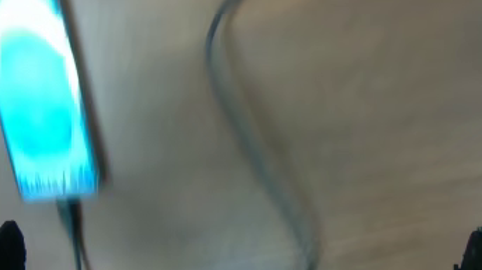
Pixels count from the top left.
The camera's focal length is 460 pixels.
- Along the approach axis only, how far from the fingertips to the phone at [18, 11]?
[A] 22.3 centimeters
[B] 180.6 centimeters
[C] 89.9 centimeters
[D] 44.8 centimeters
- [A]
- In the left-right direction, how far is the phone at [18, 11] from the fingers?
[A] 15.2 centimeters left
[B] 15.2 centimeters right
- [A]
